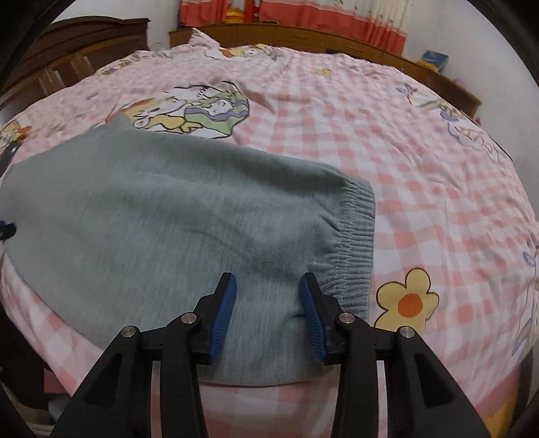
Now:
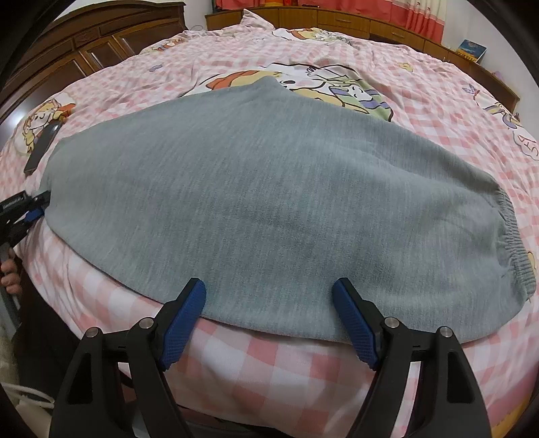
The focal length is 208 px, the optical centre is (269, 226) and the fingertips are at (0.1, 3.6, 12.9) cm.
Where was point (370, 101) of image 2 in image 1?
[226, 113]
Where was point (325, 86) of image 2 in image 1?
[183, 108]
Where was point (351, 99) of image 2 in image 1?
[198, 116]
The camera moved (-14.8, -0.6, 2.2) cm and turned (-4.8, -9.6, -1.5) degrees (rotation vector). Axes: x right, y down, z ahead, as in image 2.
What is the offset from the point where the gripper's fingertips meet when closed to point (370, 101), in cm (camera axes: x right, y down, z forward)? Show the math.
Same point in image 1: (226, 113)
Lens distortion: too large to triangulate
Depth by eye ≈ 21.5 cm
Right of the camera ≈ 13.4 cm
Down from the camera ≈ -16.6 cm
Offset = (right, down, depth) − fingertips = (13.4, -16.6, 21.5) − (0.1, 3.6, 12.9) = (13.3, -20.2, 8.6) cm
Between the fingers? no
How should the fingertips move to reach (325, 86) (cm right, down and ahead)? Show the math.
Same point in image 1: (183, 108)
Lens distortion: too large to triangulate
Depth by eye ≈ 22.0 cm
Right of the camera ≈ 7.3 cm
Down from the camera ≈ -18.4 cm
Offset = (right, down, depth) − fingertips = (7.3, -18.4, 22.0) − (0.1, 3.6, 12.9) = (7.2, -22.0, 9.1) cm
Between the fingers? no
